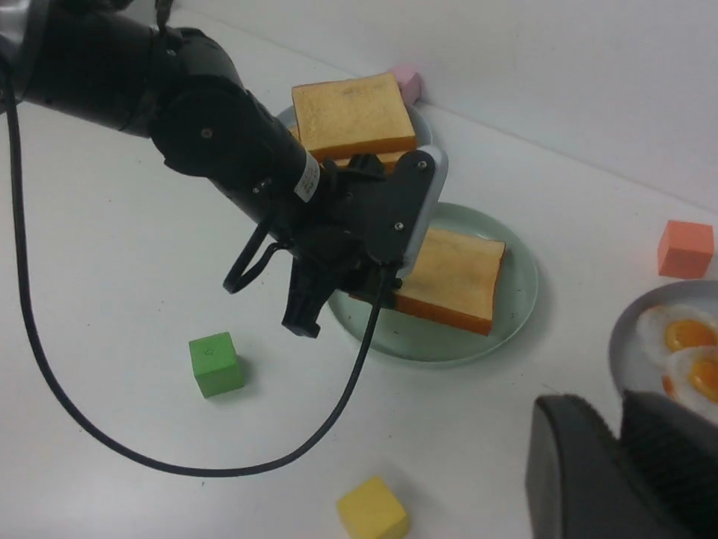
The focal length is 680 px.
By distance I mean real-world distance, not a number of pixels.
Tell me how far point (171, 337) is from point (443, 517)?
279mm

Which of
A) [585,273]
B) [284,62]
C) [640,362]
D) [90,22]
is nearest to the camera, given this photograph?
[90,22]

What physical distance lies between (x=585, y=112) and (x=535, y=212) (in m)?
0.109

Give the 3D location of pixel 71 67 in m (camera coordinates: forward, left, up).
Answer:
(0.318, 0.136, 0.096)

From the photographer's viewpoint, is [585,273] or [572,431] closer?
[572,431]

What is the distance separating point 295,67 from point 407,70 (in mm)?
166

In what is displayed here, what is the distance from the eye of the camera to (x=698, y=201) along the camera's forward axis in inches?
26.12

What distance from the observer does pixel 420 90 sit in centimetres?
79.7

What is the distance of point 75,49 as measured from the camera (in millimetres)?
316

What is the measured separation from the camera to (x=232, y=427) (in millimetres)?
534

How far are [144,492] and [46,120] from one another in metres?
0.528

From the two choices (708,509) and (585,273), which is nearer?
(708,509)

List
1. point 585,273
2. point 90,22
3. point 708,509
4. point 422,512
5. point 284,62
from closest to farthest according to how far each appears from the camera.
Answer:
point 708,509, point 90,22, point 422,512, point 585,273, point 284,62

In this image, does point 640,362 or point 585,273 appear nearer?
point 640,362

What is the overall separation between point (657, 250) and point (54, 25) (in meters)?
0.532

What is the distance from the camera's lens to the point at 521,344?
573 millimetres

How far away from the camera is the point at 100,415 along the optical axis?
1.798 feet

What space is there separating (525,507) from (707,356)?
7.47 inches

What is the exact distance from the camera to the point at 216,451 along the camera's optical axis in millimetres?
521

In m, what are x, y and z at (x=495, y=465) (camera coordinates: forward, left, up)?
(0.503, -0.100, -0.144)

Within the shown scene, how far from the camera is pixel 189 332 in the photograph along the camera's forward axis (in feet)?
1.966

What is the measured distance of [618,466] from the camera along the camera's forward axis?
9.2 cm

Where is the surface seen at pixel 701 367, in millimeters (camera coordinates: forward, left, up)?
(527, -259, -74)
